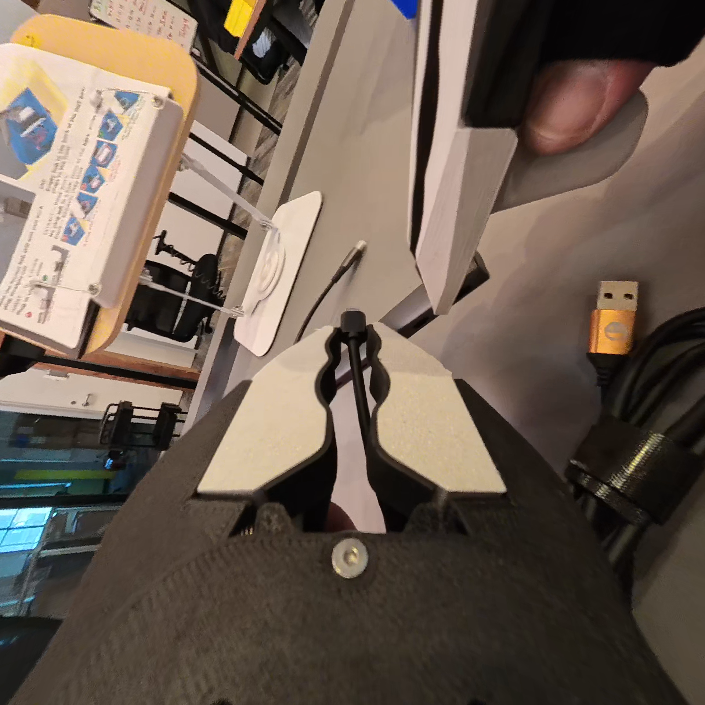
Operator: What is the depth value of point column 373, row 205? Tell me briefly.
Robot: That's 27.8 cm.
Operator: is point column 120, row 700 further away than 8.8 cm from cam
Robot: nope
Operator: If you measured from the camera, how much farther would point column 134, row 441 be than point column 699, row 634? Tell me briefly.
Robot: Close to 204.9 cm.
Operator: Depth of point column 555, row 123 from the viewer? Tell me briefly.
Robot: It's about 7.3 cm away.
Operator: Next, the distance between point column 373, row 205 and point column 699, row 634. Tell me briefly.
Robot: They're about 30.3 cm apart.
